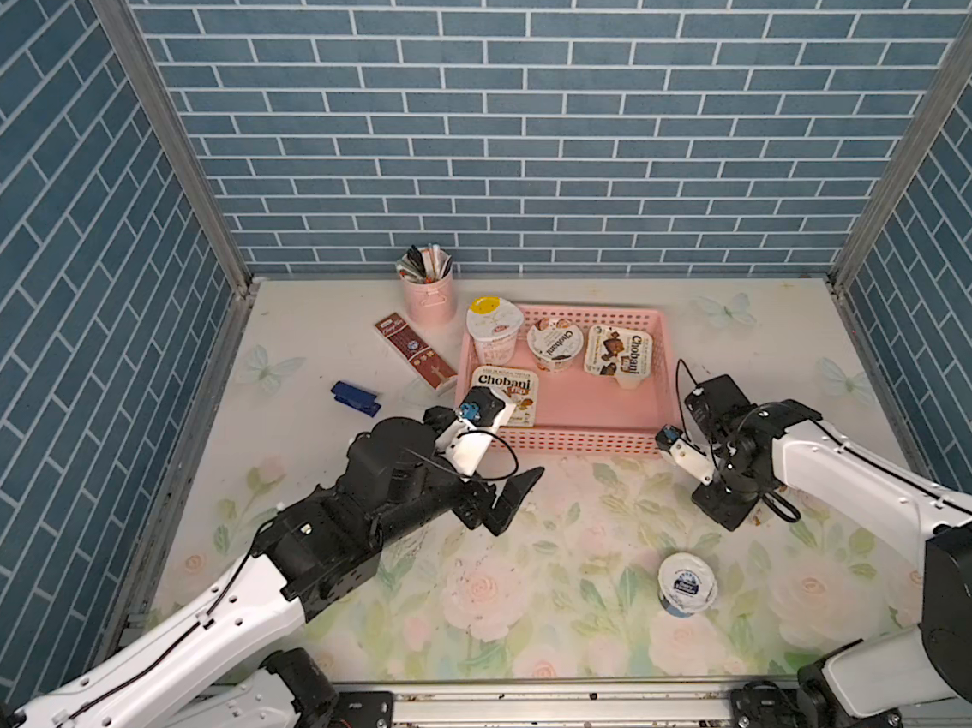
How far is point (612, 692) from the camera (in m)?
0.79
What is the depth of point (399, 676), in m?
0.79
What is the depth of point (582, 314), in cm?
108.6
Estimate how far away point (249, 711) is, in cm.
59.3
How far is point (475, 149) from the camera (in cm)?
105.3
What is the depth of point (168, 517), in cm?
94.7
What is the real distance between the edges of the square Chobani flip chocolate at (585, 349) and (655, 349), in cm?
11.7
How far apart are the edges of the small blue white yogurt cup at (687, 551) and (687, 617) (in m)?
0.08
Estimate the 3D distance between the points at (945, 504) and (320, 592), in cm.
49.8
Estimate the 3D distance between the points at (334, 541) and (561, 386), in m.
0.59
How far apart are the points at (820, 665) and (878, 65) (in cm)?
83.3
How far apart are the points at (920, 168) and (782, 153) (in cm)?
22.4
